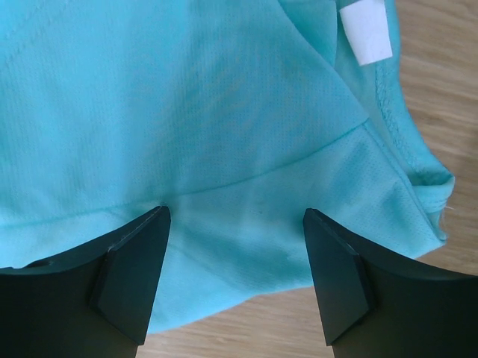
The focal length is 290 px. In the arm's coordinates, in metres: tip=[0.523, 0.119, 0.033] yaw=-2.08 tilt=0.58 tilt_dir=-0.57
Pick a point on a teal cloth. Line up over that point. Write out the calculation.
Teal cloth: pixel (234, 113)
Going straight down, the gripper lands at: (234, 210)
Offset right in the image ≈ 0.000 m
Offset up in the image ≈ 0.049 m
Image right, in the arm's axes = (cos(yaw), sin(yaw)) = (cos(-2.08), sin(-2.08)) = (-0.487, -0.873)
Image up, in the arm's axes = (-sin(yaw), cos(yaw)) = (0.873, -0.487)
Move = offset right × image right + offset up × image up = 0.000 × (-0.487, -0.873) + 0.049 × (0.873, -0.487) = (0.043, -0.024) m
Target = tip + move = (0.523, 0.119) + (0.043, -0.024) = (0.566, 0.095) m
Distance to move = √(0.043² + (-0.024)²) = 0.049 m
Lined up already (within 0.02 m)? 0.049 ≥ 0.02, so no
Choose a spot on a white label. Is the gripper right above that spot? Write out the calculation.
White label: pixel (364, 18)
Going straight down, the gripper lands at: (234, 210)
Offset right in the image ≈ 0.058 m
Offset up in the image ≈ 0.092 m
Image right, in the arm's axes = (cos(yaw), sin(yaw)) = (cos(-2.08), sin(-2.08)) = (-0.487, -0.873)
Image up, in the arm's axes = (-sin(yaw), cos(yaw)) = (0.873, -0.487)
Move = offset right × image right + offset up × image up = 0.058 × (-0.487, -0.873) + 0.092 × (0.873, -0.487) = (0.052, -0.095) m
Target = tip + move = (0.523, 0.119) + (0.052, -0.095) = (0.575, 0.024) m
Distance to move = √(0.052² + (-0.095)²) = 0.108 m
Lined up (within 0.02 m)? 0.108 ≥ 0.02, so no
